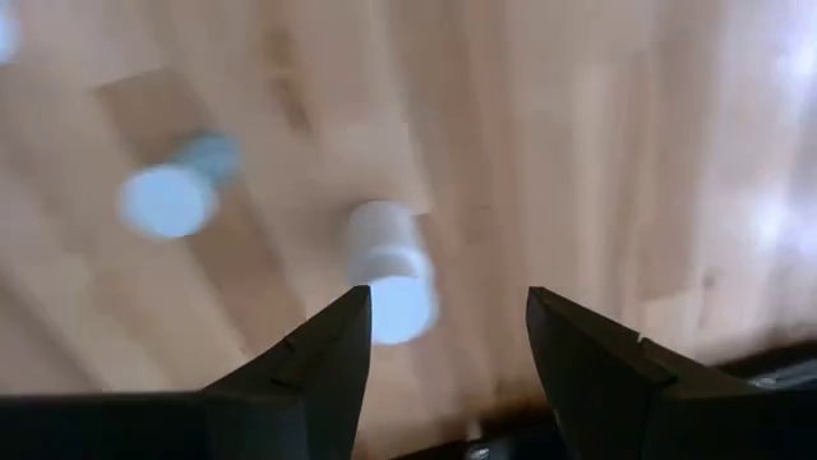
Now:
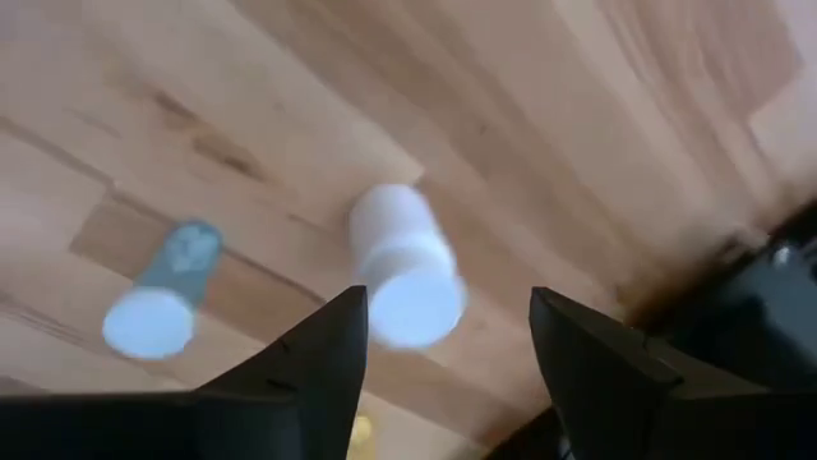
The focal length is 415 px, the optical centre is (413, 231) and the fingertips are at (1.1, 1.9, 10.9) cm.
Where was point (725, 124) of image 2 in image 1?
[629, 300]
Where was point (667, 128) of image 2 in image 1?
[595, 280]
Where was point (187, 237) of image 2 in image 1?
[211, 147]
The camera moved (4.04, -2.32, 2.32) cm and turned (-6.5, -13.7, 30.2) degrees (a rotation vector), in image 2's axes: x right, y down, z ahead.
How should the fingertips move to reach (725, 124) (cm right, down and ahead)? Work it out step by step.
Same point in image 1: (629, 300)
Lens distortion: small
Without the rotation = (629, 300) rotated by (6.5, 13.7, -30.2) degrees = (767, 94)
Shift in x = 767 - 725 = 42 px
Pixels from centre = 767 - 413 = 354 px
Depth = (focal length * move right - pixels from centre * move ahead) / shift = (415 * 4.04 - 354 * 2.32) / 42 = (1676.6 - 821.28) / 42 = 855.32 / 42 = 20.4 cm
Right of the camera ≈ 15.5 cm
Down from the camera ≈ -5.4 cm
Offset = (right, down, depth) - fingertips = (15.5, -5.4, 20.4) - (1.1, 1.9, 10.9) = (14.4, -7.3, 9.5) cm
Between the fingers? no
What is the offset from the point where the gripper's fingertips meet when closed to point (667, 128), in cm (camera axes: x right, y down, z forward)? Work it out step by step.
Same point in image 1: (595, 280)
Lens distortion: small
Without the rotation = (595, 280) rotated by (6.5, 13.7, -30.2) degrees = (714, 96)
Shift in x = 714 - 667 = 47 px
Pixels from centre = 714 - 413 = 301 px
Depth = (focal length * move right - pixels from centre * move ahead) / shift = (415 * 4.04 - 301 * 2.32) / 47 = (1676.6 - 698.32) / 47 = 978.28 / 47 = 20.8 cm
Right of the camera ≈ 12.8 cm
Down from the camera ≈ -5.3 cm
Offset = (right, down, depth) - fingertips = (12.8, -5.3, 20.8) - (1.1, 1.9, 10.9) = (11.7, -7.2, 9.9) cm
Between the fingers? no
